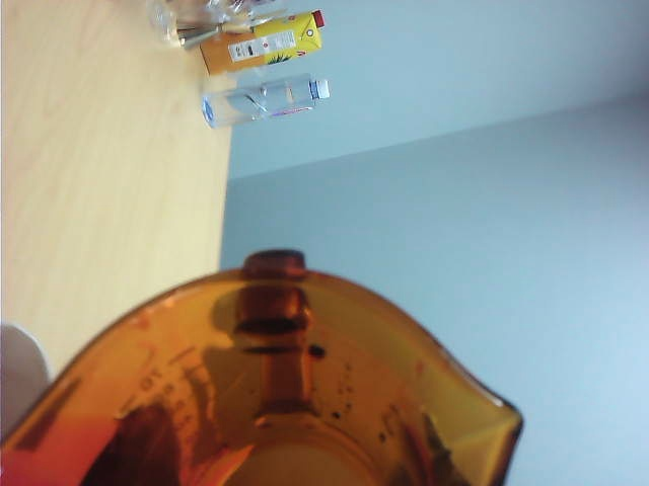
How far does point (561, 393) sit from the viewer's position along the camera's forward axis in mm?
1597

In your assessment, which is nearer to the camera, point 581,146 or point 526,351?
point 526,351

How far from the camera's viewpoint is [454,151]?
2.442m

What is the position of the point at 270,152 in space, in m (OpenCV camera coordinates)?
(-0.330, -0.491, 2.535)

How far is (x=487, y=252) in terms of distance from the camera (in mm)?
2013

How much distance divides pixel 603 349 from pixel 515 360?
1.000ft

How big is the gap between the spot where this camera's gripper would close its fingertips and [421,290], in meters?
1.922

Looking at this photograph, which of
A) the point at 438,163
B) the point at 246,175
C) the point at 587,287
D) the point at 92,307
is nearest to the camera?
the point at 92,307

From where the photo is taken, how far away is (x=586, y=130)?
230.6 cm

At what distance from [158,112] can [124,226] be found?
218 mm

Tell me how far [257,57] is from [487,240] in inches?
58.07

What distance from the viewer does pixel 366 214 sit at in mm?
2308

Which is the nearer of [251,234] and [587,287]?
[587,287]

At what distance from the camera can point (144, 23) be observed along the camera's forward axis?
2.216 feet

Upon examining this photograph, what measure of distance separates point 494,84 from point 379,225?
0.895 metres

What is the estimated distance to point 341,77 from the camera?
2215mm

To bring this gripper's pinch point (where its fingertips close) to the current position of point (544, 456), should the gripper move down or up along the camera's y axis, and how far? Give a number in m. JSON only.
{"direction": "down", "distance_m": 0.653}

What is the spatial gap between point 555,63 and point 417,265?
3.879 feet

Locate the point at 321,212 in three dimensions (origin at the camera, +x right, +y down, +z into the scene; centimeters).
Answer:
(-4.3, -15.2, 238.0)

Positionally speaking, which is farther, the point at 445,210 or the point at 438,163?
the point at 438,163

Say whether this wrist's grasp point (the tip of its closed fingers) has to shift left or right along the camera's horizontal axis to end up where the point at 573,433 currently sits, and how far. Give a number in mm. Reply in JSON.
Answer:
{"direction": "right", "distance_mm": 801}

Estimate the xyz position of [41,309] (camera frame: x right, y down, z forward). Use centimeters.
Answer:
(-24.4, 5.7, 39.0)

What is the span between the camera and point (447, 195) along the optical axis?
2.265m

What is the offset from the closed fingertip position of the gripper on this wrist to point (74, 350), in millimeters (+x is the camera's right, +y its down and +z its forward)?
(-222, 62, 322)

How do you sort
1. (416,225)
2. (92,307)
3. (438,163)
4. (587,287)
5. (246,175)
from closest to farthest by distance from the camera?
1. (92,307)
2. (587,287)
3. (416,225)
4. (438,163)
5. (246,175)

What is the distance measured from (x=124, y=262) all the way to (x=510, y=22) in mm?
2084

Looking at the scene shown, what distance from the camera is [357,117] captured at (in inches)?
94.35
